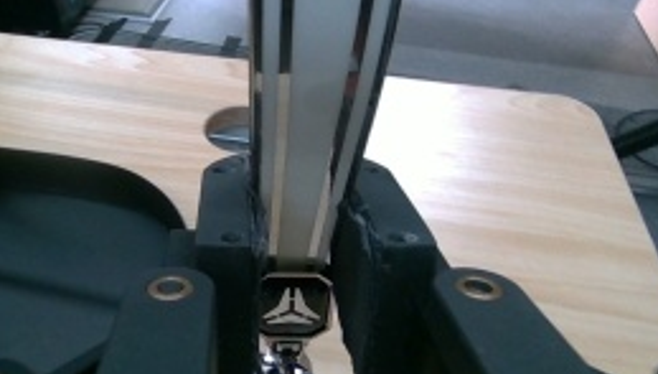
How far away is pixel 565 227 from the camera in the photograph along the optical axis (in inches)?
13.37

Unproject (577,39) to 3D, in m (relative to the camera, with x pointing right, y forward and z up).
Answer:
(0.779, 1.870, 0.470)

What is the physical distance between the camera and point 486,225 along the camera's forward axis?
33.4 centimetres

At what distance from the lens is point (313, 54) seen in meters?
0.071

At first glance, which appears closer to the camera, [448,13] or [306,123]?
[306,123]

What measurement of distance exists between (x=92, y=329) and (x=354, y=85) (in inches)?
8.74

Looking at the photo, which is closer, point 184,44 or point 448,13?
point 184,44

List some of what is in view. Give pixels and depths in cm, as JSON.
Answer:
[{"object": "white strap", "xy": [329, 31], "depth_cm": 6.9}]

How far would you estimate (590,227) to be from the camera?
342 millimetres

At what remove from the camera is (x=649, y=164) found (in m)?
1.446

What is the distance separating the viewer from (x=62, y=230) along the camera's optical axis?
0.934 ft

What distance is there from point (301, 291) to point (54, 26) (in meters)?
1.620

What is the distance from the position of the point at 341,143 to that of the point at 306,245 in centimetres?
2.1

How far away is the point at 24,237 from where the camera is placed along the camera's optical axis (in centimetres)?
27.8

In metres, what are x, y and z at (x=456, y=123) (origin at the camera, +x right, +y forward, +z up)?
(0.086, 0.399, 0.044)

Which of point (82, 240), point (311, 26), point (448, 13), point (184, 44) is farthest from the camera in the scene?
point (448, 13)

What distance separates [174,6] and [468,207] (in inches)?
66.51

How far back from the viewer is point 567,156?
1.264 feet
